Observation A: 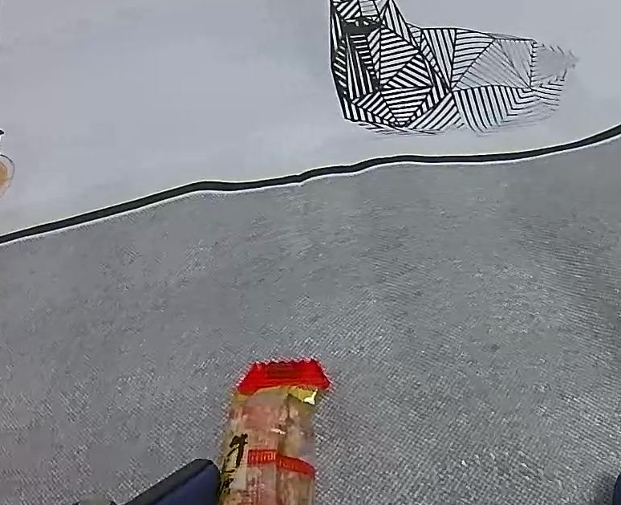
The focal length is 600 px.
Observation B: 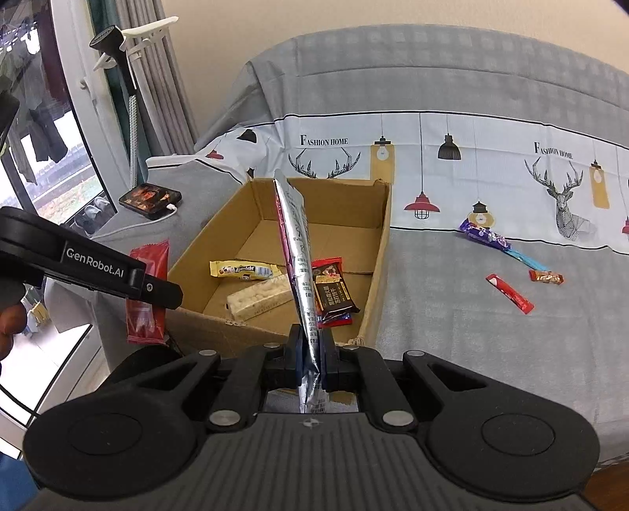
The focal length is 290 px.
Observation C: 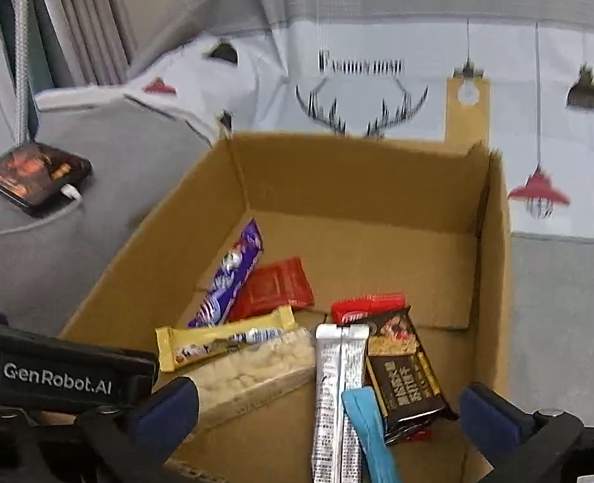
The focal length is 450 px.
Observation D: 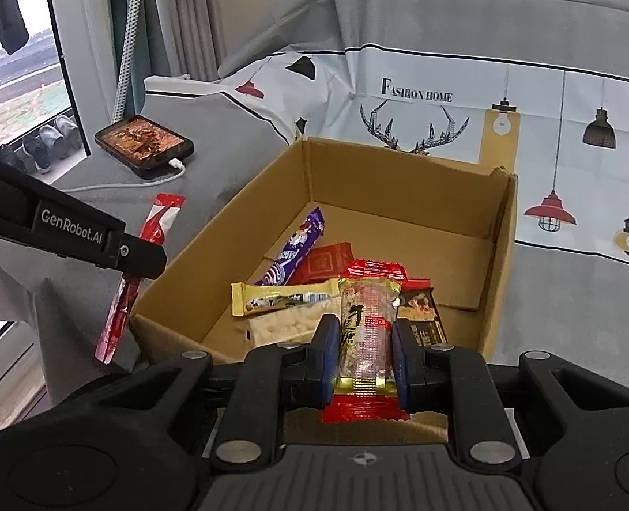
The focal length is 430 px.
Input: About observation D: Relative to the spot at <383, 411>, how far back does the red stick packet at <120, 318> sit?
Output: 9.9 cm.
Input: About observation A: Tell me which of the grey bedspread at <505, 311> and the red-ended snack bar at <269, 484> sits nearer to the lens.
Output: The red-ended snack bar.
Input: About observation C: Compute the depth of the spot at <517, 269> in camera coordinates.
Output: 44.0 cm.
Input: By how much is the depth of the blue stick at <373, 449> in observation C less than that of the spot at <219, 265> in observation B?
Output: 18.8 cm.
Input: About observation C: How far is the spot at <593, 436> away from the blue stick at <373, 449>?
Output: 22.5 cm.
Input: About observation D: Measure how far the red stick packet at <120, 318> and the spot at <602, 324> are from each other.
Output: 48.9 cm.
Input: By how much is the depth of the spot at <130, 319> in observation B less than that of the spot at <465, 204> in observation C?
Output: 23.7 cm.
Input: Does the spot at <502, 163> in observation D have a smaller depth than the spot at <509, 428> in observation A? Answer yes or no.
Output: No.
